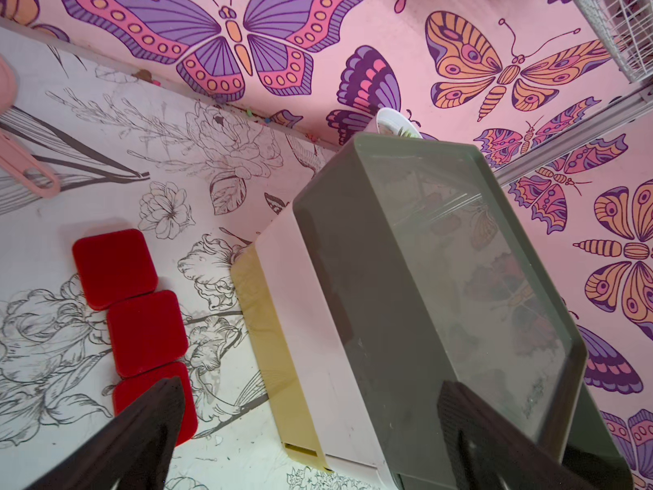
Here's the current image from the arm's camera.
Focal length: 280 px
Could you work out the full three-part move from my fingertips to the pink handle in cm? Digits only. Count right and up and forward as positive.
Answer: [-26.3, 4.4, 18.6]
